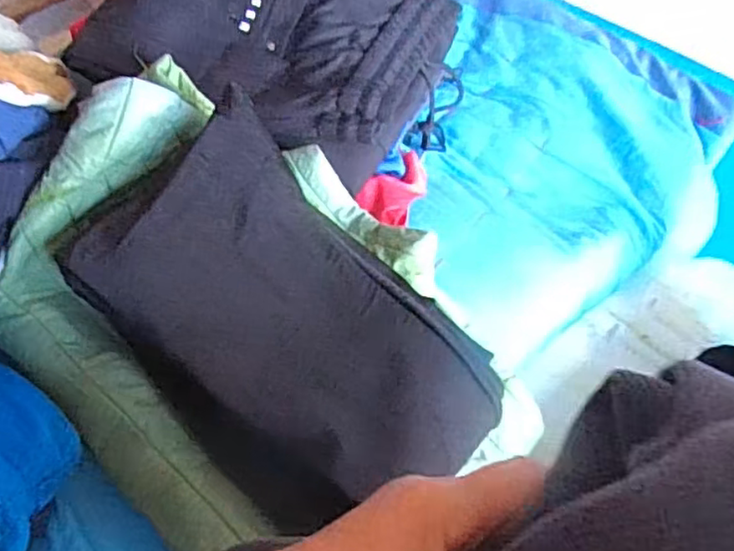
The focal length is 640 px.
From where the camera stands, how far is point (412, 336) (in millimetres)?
446

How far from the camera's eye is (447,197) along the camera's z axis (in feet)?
2.278

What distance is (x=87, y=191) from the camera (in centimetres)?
47.9

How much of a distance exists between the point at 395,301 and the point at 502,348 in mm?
176

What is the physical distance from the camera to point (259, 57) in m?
0.611

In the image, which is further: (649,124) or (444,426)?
(649,124)

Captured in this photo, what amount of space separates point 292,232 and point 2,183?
0.775 ft

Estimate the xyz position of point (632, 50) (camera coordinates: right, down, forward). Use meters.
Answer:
(0.363, -0.313, 0.933)

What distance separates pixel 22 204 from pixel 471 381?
0.357 meters

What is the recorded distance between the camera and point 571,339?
2.391 feet

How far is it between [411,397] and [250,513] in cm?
12.7

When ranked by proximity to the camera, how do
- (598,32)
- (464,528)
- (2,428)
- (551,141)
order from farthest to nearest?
(598,32) > (551,141) > (2,428) > (464,528)

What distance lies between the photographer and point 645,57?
0.925 metres

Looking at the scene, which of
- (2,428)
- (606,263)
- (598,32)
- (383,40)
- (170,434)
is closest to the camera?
(2,428)

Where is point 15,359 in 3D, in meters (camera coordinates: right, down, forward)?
(-0.259, 0.063, 0.448)

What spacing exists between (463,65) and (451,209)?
12.48 inches

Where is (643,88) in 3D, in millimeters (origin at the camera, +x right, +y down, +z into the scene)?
(356, -245, 883)

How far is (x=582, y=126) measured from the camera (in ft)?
2.744

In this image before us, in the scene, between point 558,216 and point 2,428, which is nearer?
point 2,428

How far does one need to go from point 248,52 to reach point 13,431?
1.333 feet

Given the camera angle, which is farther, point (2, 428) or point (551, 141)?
point (551, 141)

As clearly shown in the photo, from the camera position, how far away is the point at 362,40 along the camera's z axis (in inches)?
24.18

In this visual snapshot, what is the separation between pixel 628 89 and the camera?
0.875 m
